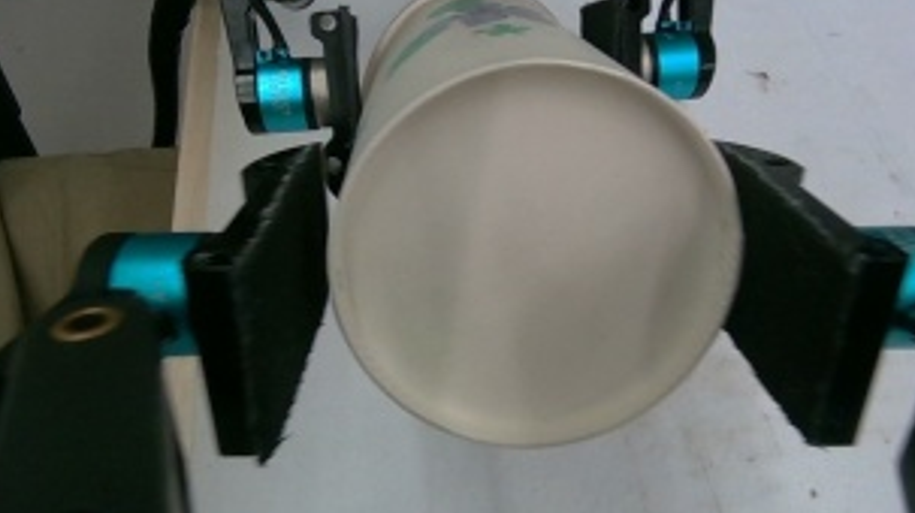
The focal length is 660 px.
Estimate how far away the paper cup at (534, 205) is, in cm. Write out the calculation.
Actual span ≈ 5.4 cm
Edge pixels: (392, 398), (629, 77)
Span in the image = √((629 − 392)² + (398 − 77)²) = 399 px
Depth = focal length × actual span ÷ span in the image = 660 × 5.4 ÷ 399 = 8.9 cm
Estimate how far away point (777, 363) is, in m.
0.085
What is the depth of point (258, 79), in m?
0.134
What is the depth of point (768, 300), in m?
0.087
